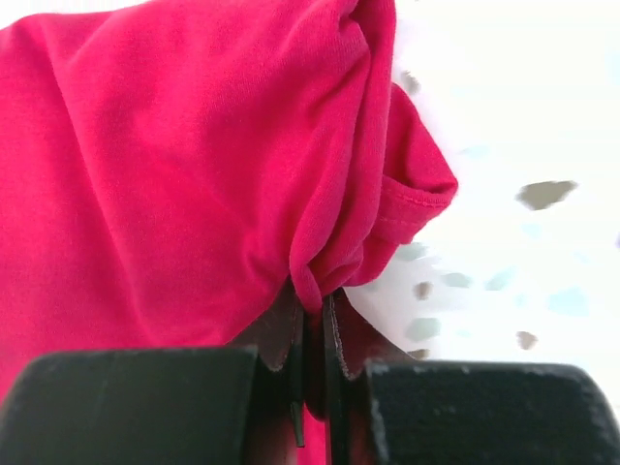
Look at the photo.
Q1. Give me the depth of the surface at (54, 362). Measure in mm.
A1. Approximately 33 millimeters.

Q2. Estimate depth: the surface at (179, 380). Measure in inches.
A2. Approximately 1.3 inches.

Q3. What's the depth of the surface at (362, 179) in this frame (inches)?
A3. Approximately 4.7 inches.

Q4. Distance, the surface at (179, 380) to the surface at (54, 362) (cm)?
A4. Approximately 1.2 centimeters.

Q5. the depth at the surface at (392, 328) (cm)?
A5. Approximately 17.0 centimeters.

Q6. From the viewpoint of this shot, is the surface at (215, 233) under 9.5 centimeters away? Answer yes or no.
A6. No.

